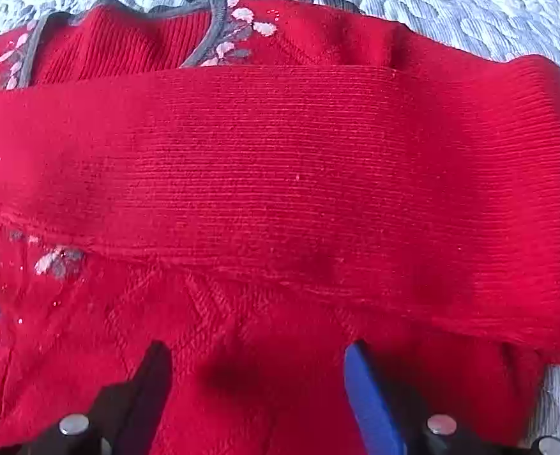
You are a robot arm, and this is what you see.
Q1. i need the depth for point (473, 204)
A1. 14.1 cm

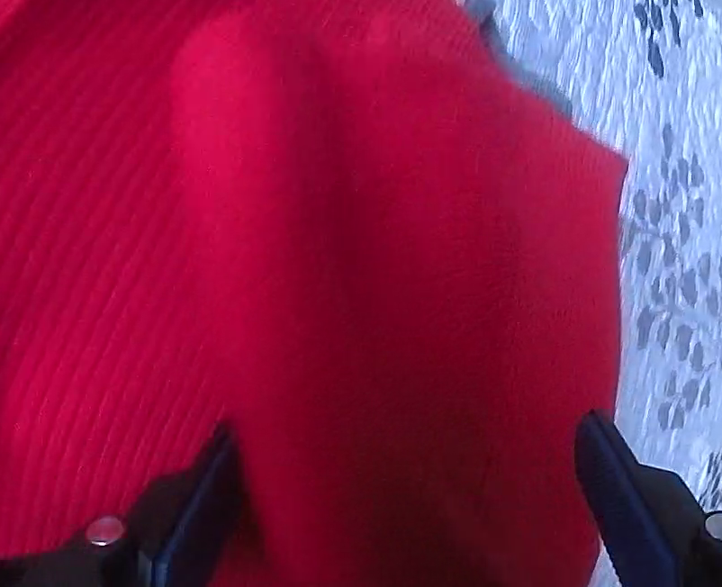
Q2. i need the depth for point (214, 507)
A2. 9.6 cm

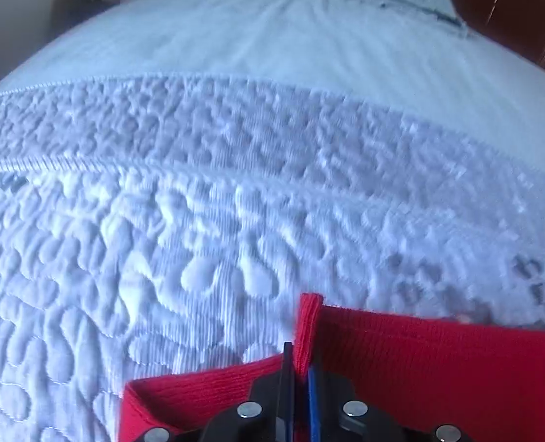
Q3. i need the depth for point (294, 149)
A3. 23.0 cm

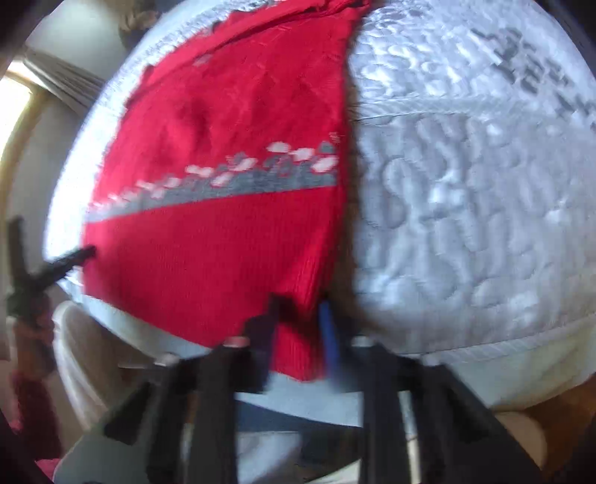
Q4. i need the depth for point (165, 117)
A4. 21.5 cm

